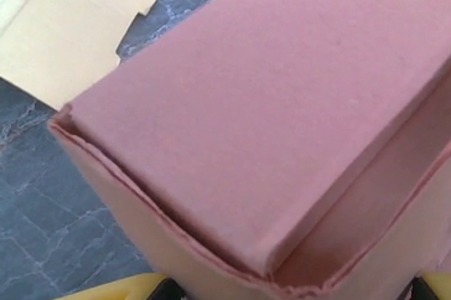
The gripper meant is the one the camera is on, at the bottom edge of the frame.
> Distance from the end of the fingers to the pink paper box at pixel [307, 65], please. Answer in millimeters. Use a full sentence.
The separation between the fingertips and the pink paper box at pixel [307, 65] measures 50 mm.
